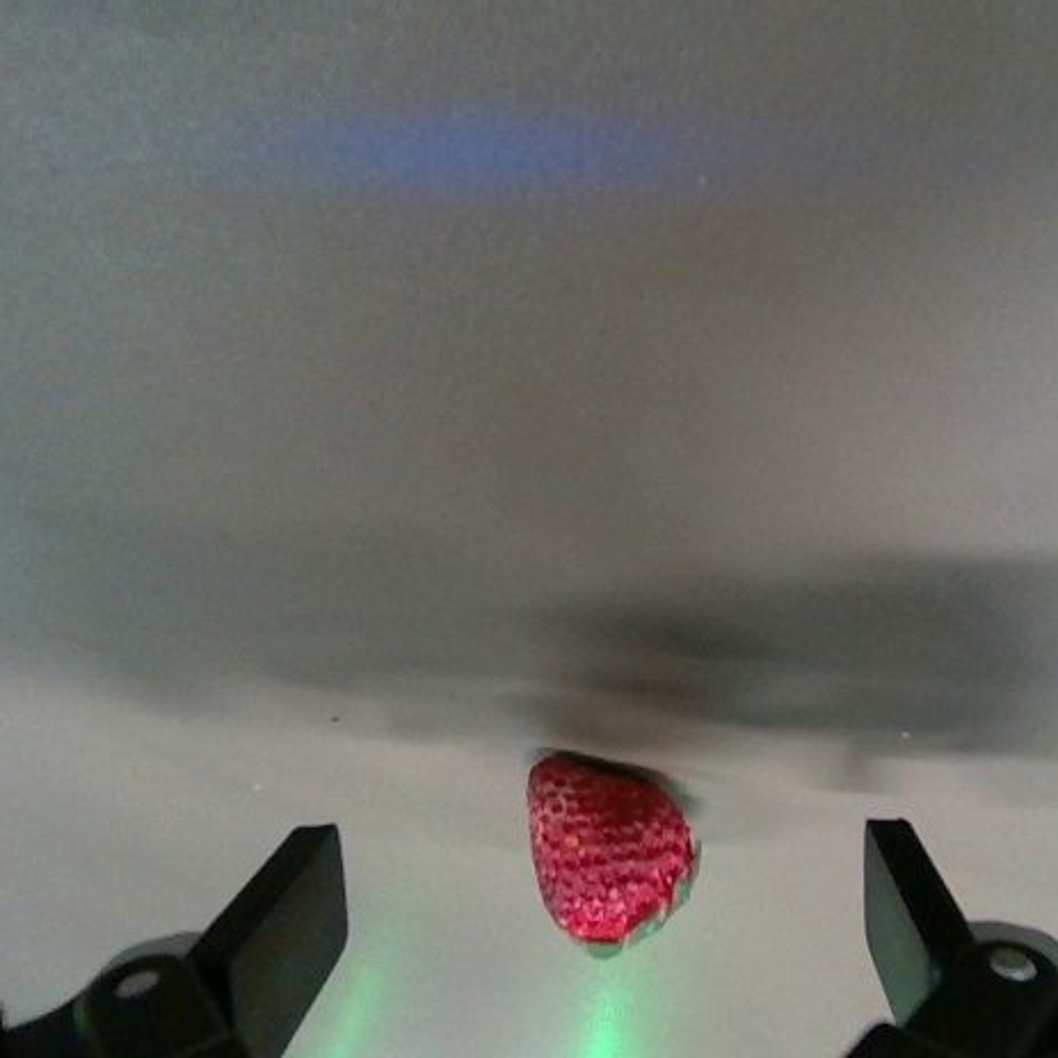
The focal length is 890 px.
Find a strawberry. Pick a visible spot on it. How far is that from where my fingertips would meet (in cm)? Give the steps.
Where the fingertips would meet: at (605, 835), depth ≈ 16.4 cm
Strawberry: at (608, 835), depth ≈ 16.5 cm
Forward = object depth − fingertip depth = 16.5 − 16.4 = 0.1 cm
Right of the fingertips ≈ 0.1 cm
Down from the fingertips ≈ 0.1 cm
Total distance = √(forward² + right² + down²) = √(0.1² + 0.1² + 0.1²) = 0.2 cm
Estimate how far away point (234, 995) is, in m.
0.112
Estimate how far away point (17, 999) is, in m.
0.425
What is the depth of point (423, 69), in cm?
8.7
